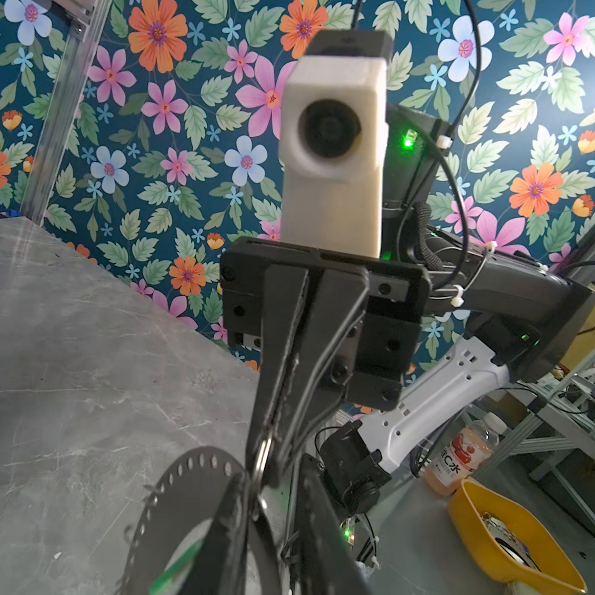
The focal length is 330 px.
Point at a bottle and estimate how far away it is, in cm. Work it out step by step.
Pixel: (469, 451)
Edge pixels: (431, 487), (499, 419)
Apparent span = sqrt((499 - 431)^2 + (487 - 419)^2) = 96 px
Actual span ≈ 19.8 cm
Distance = focal length * actual span / apparent span = 330 * 19.8 / 96 = 68.1 cm
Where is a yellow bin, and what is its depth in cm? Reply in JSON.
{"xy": [505, 511], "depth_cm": 73.2}
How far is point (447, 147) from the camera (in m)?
0.22
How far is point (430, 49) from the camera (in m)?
0.57
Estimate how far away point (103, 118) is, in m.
0.69
